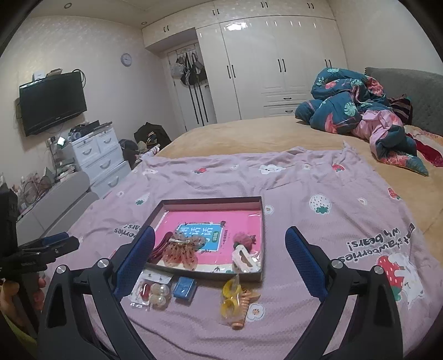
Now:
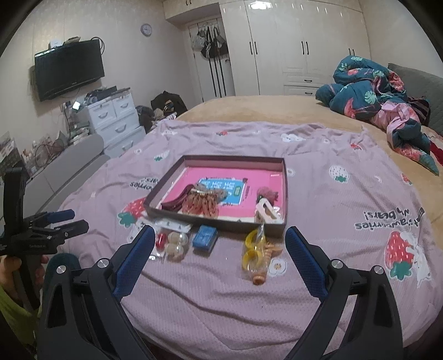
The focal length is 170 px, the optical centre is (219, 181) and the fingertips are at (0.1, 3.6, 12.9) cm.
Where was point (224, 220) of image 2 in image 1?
[201, 271]
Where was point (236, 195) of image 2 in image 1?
[214, 241]
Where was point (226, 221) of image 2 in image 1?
[204, 273]
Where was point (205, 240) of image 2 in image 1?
[184, 292]
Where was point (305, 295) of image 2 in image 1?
[283, 337]
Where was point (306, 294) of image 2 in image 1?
[284, 336]
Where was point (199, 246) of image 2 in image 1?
[180, 296]
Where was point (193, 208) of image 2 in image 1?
[173, 258]
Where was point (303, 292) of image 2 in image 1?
[281, 335]
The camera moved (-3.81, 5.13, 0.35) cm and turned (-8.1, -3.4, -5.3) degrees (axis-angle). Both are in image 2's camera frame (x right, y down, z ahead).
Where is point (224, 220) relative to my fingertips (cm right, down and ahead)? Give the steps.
In image 1: (201, 271)
Lens distortion: too large to triangulate
Depth ≈ 29.3 cm
Right of the camera ≈ 0.7 cm
Down from the camera ≈ 6.8 cm
Offset = (right, down, depth) - fingertips = (0.7, 6.8, 29.3) - (0.1, 3.6, 12.9) = (0.6, 3.2, 16.4) cm
Would closing now pinch that exact spot? no
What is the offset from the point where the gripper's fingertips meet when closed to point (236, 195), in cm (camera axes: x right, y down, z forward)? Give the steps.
In image 1: (214, 241)
Lens distortion: too large to triangulate
Depth ≈ 39.1 cm
Right of the camera = (x - centre x) * depth / focal length = (236 - 219) * 39.1 / 170 = 3.9 cm
Down from the camera = (y - centre y) * depth / focal length = (195 - 181) * 39.1 / 170 = 3.2 cm
Offset = (right, down, depth) - fingertips = (3.9, 3.2, 39.1) - (0.1, 3.6, 12.9) = (3.8, -0.4, 26.2) cm
Would closing now pinch that exact spot? no
